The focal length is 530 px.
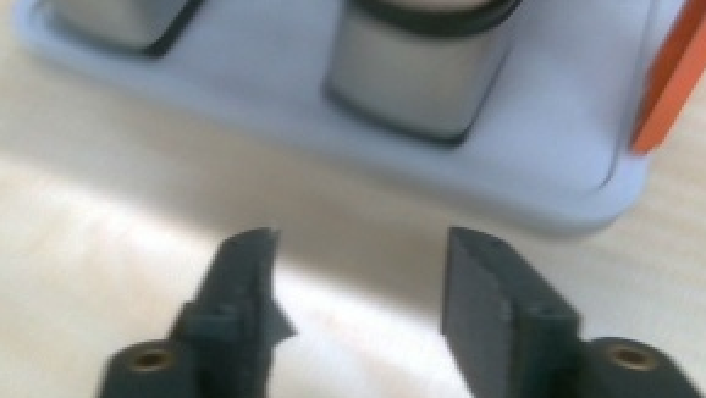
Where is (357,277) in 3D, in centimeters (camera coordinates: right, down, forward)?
(0.1, 2.5, 16.7)

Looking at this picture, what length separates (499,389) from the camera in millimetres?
79

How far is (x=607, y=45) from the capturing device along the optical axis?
0.630ft

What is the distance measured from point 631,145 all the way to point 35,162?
0.661ft

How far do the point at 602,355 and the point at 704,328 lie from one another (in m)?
0.110

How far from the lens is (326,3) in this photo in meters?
0.202

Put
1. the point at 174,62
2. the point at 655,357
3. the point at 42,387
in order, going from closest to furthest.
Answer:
the point at 655,357 < the point at 42,387 < the point at 174,62

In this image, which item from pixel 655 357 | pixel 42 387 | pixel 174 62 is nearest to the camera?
pixel 655 357

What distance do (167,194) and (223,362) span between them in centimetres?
12.3

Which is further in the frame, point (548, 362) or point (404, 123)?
point (404, 123)

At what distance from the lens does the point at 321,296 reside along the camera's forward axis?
165 mm

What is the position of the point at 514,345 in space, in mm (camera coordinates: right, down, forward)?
(22, 21, 75)

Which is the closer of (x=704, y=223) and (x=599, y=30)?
(x=704, y=223)

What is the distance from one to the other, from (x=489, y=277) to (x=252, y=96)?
0.410 feet

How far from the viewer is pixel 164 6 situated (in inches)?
7.34

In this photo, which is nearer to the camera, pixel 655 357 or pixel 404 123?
pixel 655 357

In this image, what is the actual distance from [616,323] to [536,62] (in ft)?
0.293

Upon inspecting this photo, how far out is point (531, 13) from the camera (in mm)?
199

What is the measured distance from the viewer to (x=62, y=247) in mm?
172

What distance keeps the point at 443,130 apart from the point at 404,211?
0.094 ft

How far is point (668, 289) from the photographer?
161mm

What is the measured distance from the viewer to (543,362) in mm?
74

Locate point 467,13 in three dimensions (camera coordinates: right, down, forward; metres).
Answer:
(0.027, -0.045, 0.134)
